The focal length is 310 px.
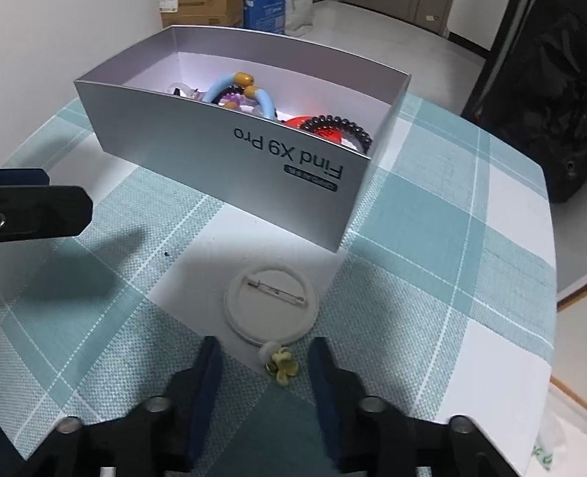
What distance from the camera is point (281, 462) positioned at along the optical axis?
0.315ft

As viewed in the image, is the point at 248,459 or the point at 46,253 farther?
the point at 46,253

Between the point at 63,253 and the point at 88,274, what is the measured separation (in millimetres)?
27

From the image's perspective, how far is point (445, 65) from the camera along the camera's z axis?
135.2 centimetres

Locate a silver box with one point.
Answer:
(239, 156)

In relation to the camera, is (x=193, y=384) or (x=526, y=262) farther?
(x=526, y=262)

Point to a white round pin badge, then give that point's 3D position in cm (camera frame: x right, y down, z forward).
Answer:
(271, 302), at (-1.0, 2.8, 13.2)

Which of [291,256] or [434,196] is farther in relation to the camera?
[434,196]

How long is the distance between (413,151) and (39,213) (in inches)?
8.67

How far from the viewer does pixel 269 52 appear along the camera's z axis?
0.179 m

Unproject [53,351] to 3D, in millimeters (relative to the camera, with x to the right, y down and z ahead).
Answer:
(-117, 53, 107)

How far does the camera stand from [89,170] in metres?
0.174

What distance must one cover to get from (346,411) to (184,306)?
0.087 m

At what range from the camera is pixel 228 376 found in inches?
4.49

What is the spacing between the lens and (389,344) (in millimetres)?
127

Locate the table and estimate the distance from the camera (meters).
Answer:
(457,240), 0.163 meters

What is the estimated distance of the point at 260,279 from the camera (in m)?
0.138

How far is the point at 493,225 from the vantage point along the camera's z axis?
17.3 centimetres

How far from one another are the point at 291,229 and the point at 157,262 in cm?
6.9

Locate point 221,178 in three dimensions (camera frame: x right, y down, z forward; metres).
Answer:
(-0.036, -0.031, 0.149)
